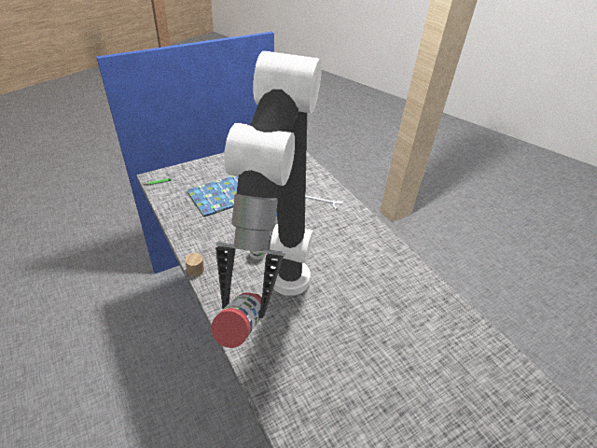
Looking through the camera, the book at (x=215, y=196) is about 1.47 meters away.
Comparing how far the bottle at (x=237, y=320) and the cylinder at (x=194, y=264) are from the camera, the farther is the cylinder.
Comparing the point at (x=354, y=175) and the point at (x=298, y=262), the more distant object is the point at (x=354, y=175).
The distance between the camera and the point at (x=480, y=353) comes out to 1.07 meters.
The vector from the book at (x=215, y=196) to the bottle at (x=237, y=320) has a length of 0.87 meters.
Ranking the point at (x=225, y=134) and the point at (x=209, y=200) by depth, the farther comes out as the point at (x=225, y=134).
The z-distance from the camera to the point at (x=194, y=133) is 1.78 meters.
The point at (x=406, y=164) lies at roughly 2.29 meters from the camera.
